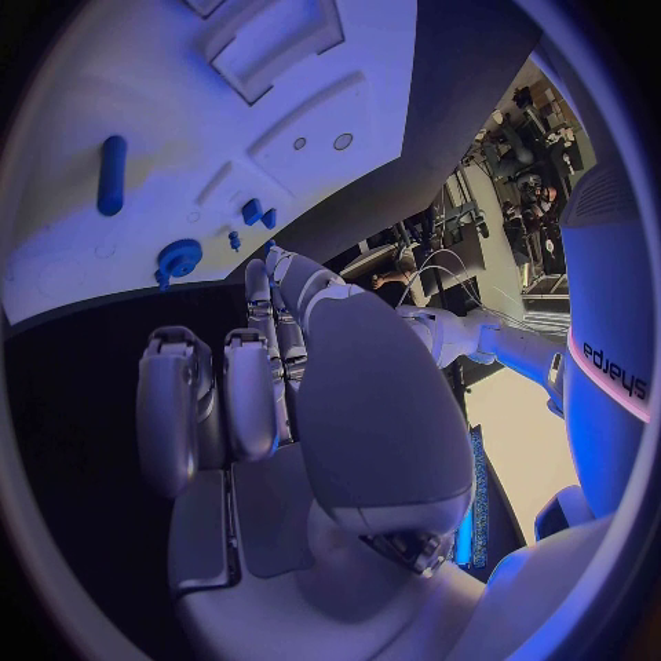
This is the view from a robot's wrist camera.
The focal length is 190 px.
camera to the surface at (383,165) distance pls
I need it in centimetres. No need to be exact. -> It's 24 cm away.
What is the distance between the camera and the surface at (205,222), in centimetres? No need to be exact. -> It's about 18 cm away.
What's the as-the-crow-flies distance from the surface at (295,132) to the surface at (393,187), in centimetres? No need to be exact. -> Best guess: 28 cm.
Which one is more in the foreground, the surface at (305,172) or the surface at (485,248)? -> The surface at (305,172) is in front.
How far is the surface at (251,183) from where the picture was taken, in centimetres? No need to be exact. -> Around 16 cm.
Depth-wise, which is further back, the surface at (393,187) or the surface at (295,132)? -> I think the surface at (393,187).
